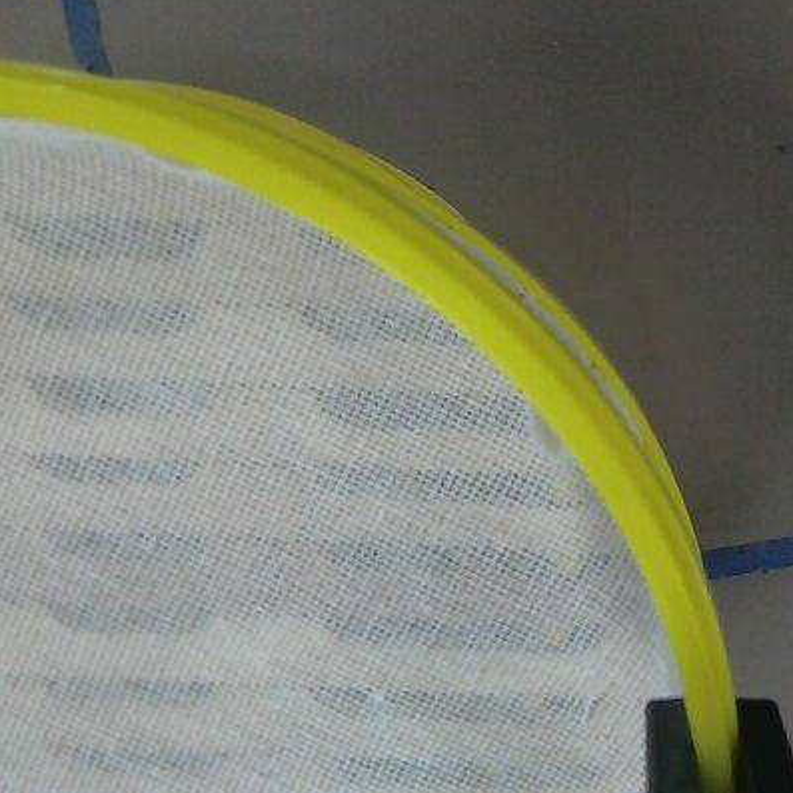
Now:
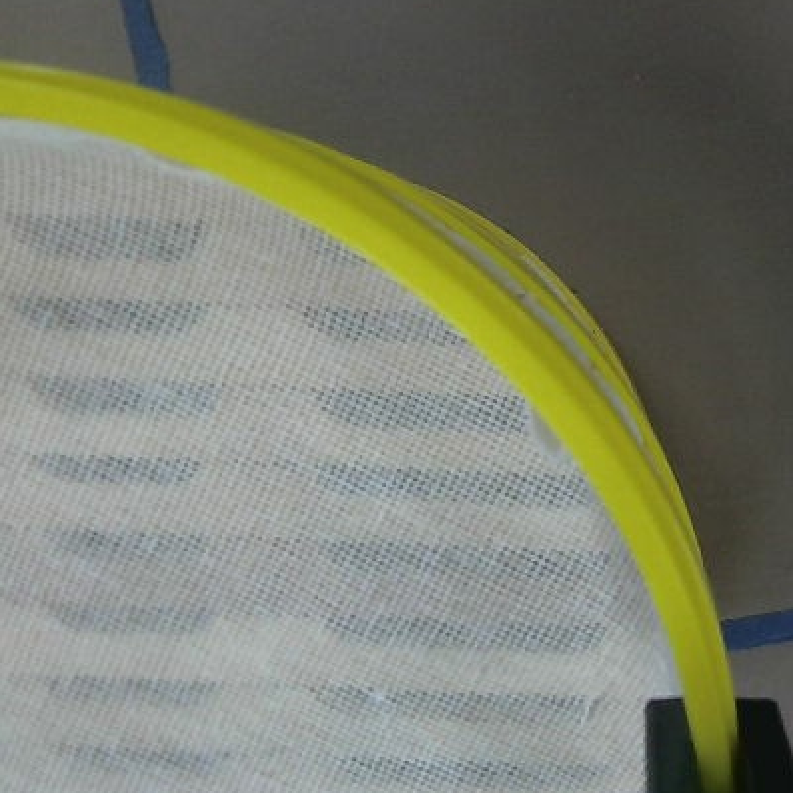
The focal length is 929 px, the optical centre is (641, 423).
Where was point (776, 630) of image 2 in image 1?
hidden
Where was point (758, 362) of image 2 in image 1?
[670, 317]
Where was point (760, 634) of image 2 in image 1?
hidden
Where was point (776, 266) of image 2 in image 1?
[687, 226]
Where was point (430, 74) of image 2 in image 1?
[356, 37]
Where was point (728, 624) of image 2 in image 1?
hidden
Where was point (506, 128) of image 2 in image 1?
[430, 90]
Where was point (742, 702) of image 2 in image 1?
on the gripper
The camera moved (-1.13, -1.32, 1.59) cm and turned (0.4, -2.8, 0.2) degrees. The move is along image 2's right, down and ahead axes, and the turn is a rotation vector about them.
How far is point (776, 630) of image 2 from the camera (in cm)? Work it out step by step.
In image 1: hidden, so can't triangulate
Depth by eye ≈ 28.7 cm
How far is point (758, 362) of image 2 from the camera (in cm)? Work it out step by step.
In image 1: (670, 317)
Lens distortion: small
Corrected for the turn = (670, 317) rotated by (-0.4, 2.8, -0.2) degrees = (715, 323)
Shift in x = 715 - 758 = -43 px
Pixels from centre = 715 - 641 = 74 px
Depth = (focal length × move right - pixels from centre × move ahead) / shift = (929 × (-1.13) - 74 × 1.59) / (-43) = (-1049.77 - 117.66) / (-43) = -1167.43 / (-43) = 27.1 cm
